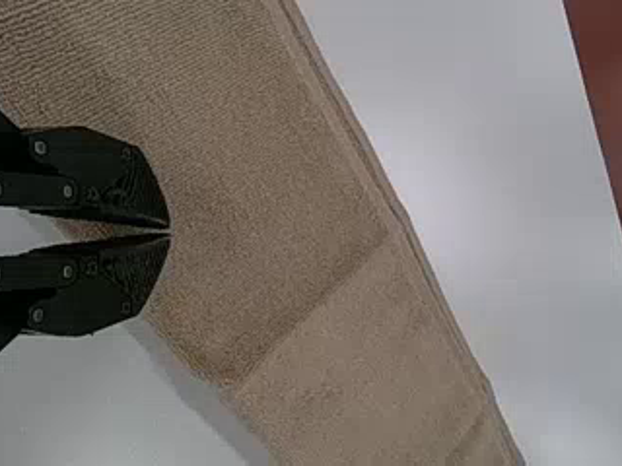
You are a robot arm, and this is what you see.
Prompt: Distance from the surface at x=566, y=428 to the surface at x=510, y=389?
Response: 5.1 in

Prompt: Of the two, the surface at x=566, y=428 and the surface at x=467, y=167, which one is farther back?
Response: the surface at x=566, y=428

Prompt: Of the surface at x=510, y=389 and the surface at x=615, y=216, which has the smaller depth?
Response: the surface at x=510, y=389

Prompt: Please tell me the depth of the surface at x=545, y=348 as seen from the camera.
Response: 16.6 in

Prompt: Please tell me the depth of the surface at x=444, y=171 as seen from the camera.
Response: 13.0 in

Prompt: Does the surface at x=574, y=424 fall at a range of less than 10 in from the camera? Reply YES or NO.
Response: NO

